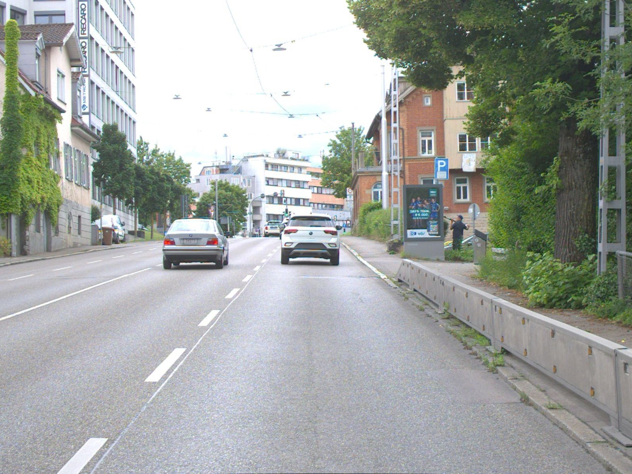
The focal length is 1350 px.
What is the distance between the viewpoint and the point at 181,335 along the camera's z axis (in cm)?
1672

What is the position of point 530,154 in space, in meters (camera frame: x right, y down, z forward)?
(4.60, -1.75, 29.05)

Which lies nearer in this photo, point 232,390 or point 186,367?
point 232,390

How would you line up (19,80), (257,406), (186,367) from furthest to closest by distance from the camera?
(19,80) → (186,367) → (257,406)

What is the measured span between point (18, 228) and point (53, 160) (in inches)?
274

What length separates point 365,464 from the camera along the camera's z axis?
834cm

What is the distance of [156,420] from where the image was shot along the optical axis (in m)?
9.93

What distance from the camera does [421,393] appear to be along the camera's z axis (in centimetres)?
1154

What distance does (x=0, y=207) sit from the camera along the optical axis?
53.7 m

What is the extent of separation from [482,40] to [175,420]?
14.7 meters

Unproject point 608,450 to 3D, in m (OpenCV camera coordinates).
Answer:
(1.87, 1.35, 8.62)

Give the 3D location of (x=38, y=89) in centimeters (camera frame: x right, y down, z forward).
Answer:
(-1198, -632, 5854)

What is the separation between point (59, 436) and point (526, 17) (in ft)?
53.6

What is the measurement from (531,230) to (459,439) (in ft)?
70.1

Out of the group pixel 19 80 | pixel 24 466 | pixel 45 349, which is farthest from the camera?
pixel 19 80

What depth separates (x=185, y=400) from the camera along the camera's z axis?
10934mm

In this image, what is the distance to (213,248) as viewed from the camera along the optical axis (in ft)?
117

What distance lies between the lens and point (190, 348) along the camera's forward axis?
49.3 feet

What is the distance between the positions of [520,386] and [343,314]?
8495 millimetres

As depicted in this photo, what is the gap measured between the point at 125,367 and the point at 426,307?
10.2 metres

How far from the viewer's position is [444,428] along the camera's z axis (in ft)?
31.9

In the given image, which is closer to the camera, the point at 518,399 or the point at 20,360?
the point at 518,399
